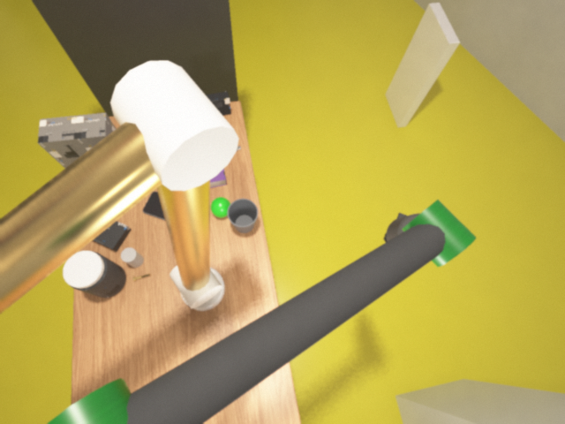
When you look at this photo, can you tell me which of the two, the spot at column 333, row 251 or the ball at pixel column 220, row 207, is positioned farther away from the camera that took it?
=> The spot at column 333, row 251 is further away.
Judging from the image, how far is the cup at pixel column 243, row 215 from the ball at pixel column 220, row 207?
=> About 3.0 inches, straight-line.
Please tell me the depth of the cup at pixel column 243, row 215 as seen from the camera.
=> Around 37.8 inches.
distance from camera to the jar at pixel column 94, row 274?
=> Approximately 29.2 inches.
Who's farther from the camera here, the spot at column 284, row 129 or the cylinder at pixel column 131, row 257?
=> The spot at column 284, row 129, by depth.
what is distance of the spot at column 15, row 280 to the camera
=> About 11.3 inches.
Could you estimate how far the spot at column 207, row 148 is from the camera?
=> Around 12.0 inches.
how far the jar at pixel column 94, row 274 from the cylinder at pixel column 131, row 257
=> It comes to 4.3 inches.
